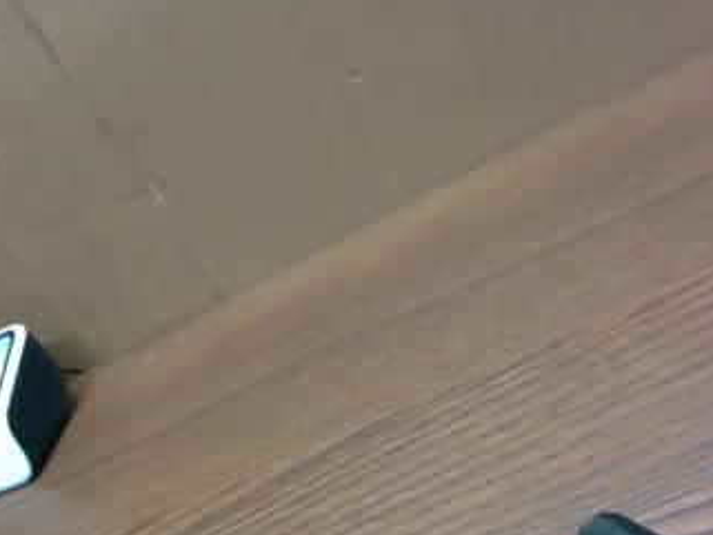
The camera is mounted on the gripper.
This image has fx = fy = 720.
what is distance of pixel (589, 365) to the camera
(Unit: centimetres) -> It's roughly 37.2 centimetres from the lens.
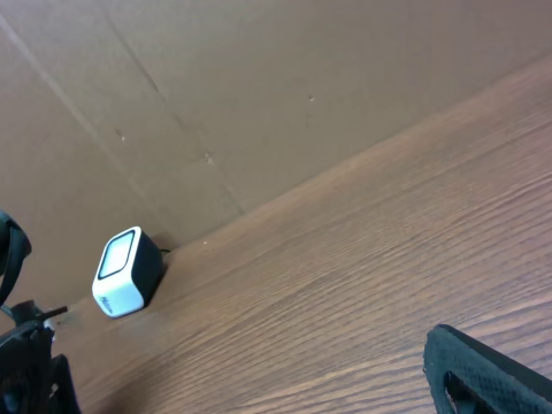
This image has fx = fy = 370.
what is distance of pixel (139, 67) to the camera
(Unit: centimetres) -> It's roughly 55.2 centimetres from the lens.
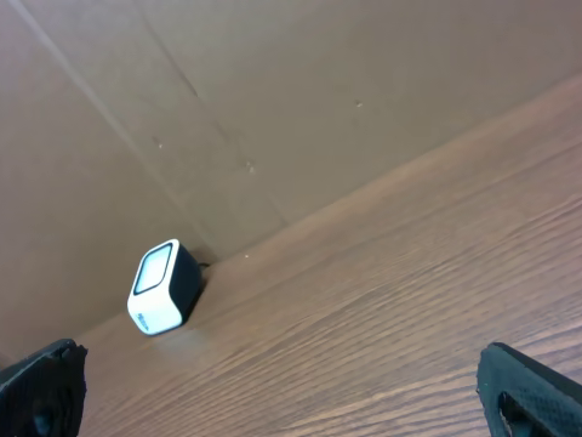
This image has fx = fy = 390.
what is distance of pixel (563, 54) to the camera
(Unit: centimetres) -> It's roughly 51.4 centimetres from the lens.
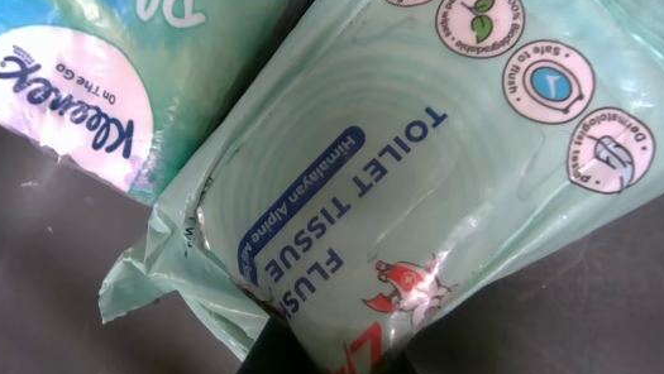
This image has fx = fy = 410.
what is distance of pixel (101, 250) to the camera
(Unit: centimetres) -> It's roughly 12.2 centimetres from the lens.
